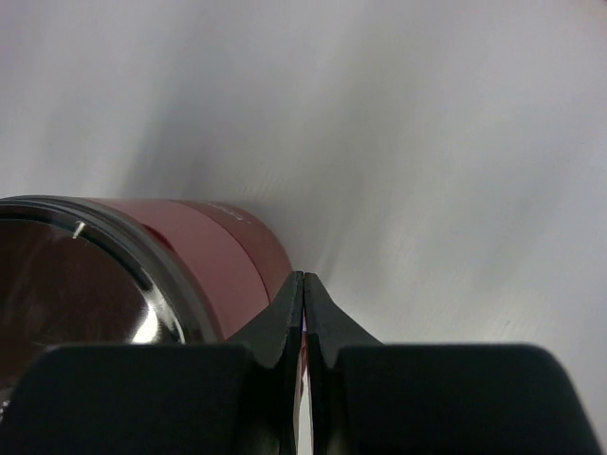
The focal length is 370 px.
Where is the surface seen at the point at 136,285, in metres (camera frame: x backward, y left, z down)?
(-0.125, 0.058, 0.018)

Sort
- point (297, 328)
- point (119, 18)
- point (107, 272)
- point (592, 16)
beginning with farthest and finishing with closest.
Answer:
point (119, 18)
point (592, 16)
point (107, 272)
point (297, 328)

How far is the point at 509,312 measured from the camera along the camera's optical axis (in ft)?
0.911

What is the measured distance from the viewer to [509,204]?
271 mm

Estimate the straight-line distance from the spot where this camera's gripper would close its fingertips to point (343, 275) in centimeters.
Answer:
14.9

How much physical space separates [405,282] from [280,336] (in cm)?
22.1

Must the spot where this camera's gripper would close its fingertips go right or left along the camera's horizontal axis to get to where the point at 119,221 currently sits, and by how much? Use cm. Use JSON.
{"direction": "left", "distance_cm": 6.5}

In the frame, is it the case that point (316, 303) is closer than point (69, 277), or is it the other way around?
point (316, 303)

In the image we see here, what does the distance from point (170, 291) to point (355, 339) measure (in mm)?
71

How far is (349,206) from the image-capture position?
0.289 meters

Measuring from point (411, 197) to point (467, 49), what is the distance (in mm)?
113

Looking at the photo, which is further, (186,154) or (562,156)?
(186,154)

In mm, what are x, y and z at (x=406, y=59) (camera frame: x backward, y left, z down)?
(-273, -73, -127)

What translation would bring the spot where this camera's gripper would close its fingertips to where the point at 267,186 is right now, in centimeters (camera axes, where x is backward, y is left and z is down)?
(-14.8, 3.0, -5.5)

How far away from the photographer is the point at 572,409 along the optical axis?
3.1 cm

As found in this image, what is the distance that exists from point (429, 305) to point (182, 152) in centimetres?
23.3

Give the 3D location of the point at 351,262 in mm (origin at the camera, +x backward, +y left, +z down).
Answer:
(-292, -35, 24)

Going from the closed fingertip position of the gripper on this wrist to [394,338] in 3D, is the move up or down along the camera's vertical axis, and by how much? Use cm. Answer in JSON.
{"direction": "down", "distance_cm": 6.5}

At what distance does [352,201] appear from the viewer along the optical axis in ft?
0.944

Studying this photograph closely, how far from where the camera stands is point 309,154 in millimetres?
289

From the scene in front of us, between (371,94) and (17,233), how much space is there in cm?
23.6

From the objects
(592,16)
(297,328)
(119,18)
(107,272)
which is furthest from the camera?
(119,18)

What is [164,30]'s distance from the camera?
0.979ft

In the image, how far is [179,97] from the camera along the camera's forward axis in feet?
0.988

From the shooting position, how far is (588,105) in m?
0.257
